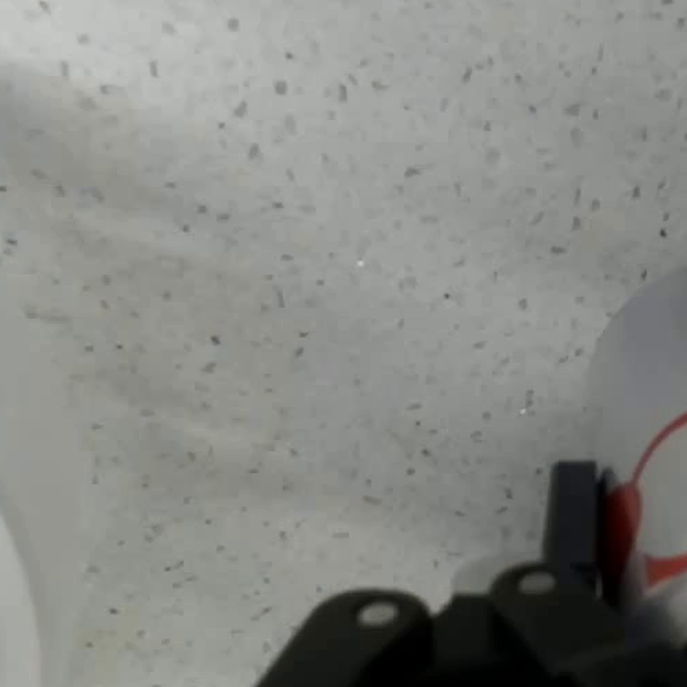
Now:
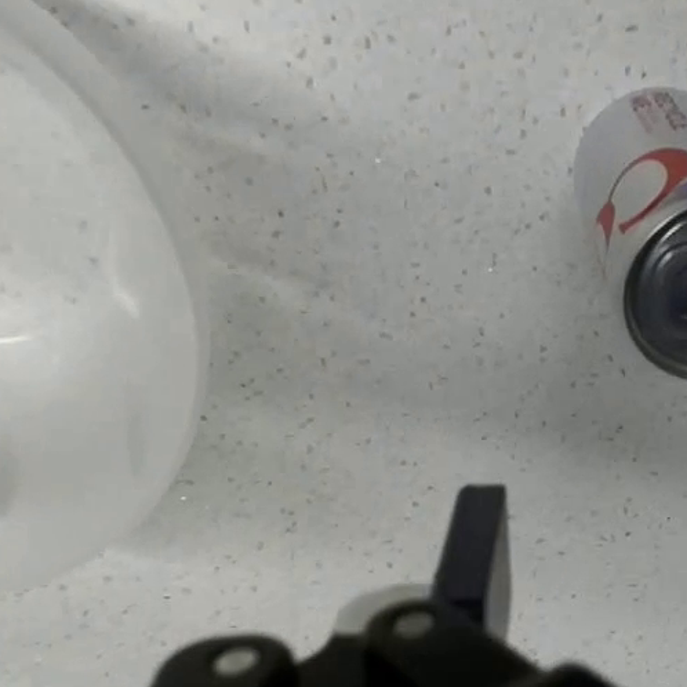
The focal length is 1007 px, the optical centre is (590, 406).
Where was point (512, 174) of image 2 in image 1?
[558, 282]
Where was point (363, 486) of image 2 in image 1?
out of view
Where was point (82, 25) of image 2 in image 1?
out of view
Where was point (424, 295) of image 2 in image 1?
[427, 447]
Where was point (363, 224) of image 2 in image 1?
[338, 353]
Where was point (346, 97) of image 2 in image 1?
[311, 173]
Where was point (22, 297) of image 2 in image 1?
out of view
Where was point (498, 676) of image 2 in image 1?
on the gripper
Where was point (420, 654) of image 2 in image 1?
on the gripper
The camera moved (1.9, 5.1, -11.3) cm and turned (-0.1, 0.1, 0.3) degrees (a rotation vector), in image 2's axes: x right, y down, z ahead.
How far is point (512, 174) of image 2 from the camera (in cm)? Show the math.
Match in image 1: (558, 282)
Lens distortion: small
With the camera's turn undone = (558, 282) rotated by (0.1, -0.1, -0.3) degrees = (556, 280)
Shift in y = 280 − 174 = 106 px
Pixels from centre = 280 − 406 = -126 px
Depth = (focal length × move down − pixels from centre × move ahead) / shift = (1007 × 5.1 − (-126) × (-11.3)) / 106 = (5135.7 − 1423.8) / 106 = 3711.9 / 106 = 35.0 cm
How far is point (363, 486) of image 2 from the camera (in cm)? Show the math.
Match in image 1: out of view, so can't triangulate
Estimated depth ≈ 40.9 cm
